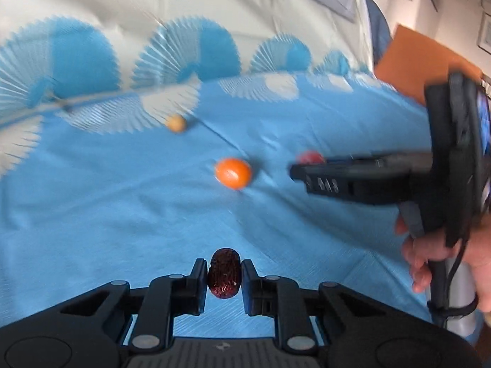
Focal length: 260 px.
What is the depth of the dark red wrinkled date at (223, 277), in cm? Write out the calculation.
Actual size: about 2.7 cm
Opposite edges: (223, 299), (225, 248)
Size in the image = sqrt((225 - 223)^2 + (299 - 248)^2) = 51 px
Depth = focal length * actual size / size in the image = 260 * 2.7 / 51 = 13.8 cm
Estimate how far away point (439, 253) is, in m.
0.14
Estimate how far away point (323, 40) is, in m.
0.71
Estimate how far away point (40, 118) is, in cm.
34.1
